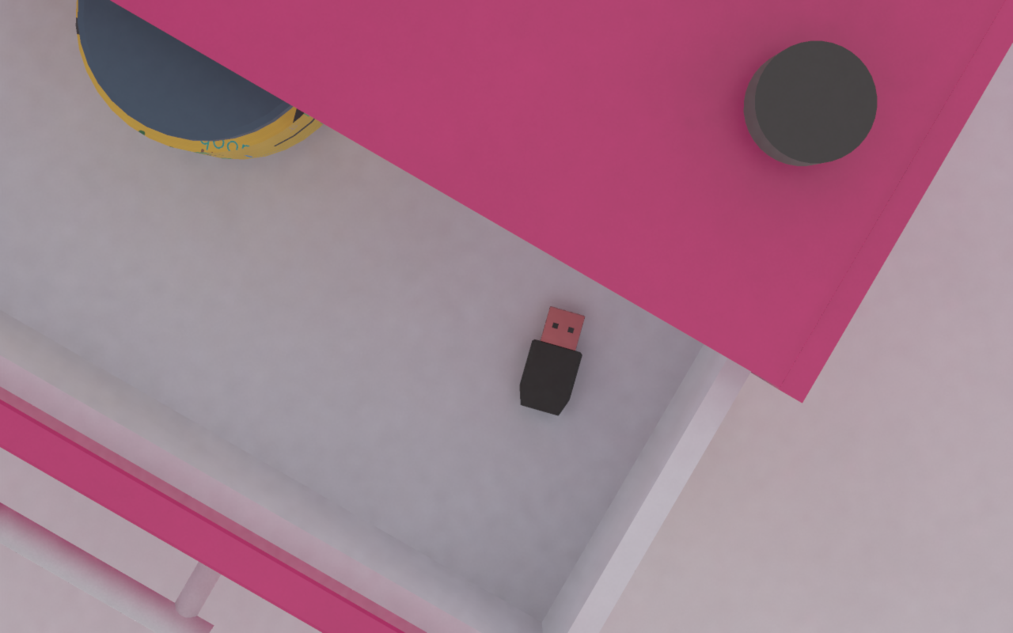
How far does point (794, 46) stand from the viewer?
791mm

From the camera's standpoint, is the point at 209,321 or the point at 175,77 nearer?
the point at 175,77

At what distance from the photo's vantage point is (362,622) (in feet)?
2.766

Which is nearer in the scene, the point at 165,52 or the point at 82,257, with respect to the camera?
the point at 165,52

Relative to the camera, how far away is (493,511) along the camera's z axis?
97.0cm

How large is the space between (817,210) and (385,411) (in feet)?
0.653

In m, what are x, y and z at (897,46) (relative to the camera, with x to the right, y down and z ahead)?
(0.110, -0.076, 0.828)

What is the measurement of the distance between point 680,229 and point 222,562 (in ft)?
0.532

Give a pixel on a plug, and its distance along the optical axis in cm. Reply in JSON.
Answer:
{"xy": [552, 363], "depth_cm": 96.1}

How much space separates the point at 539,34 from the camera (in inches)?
32.60

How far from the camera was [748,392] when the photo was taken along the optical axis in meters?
1.403

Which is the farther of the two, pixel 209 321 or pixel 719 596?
pixel 719 596

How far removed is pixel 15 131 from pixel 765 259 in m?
0.275

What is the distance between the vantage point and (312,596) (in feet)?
2.765

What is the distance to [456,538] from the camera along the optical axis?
97.1 centimetres

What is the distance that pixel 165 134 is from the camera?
2.842 feet

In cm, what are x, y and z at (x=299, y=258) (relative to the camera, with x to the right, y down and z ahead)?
(-6.8, -1.9, 96.8)

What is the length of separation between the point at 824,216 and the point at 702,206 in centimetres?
3.5
